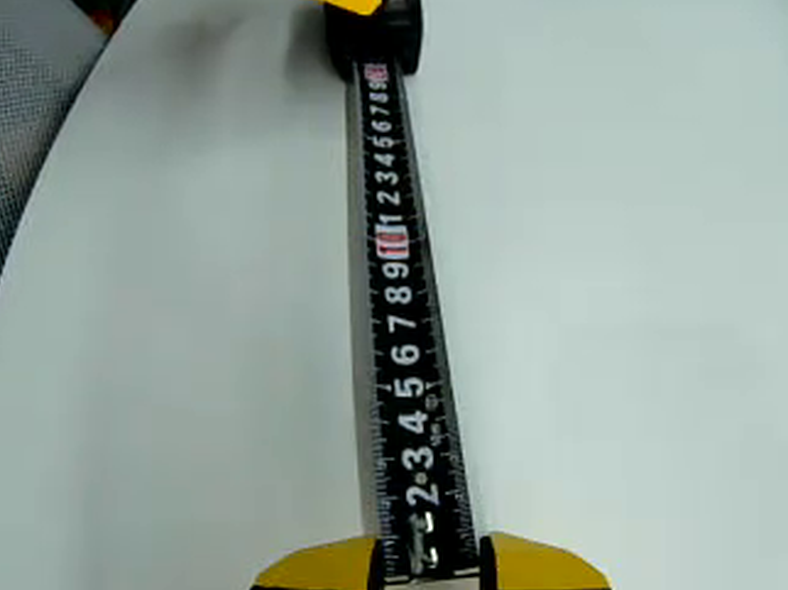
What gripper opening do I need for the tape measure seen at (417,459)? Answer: 0.9 inches
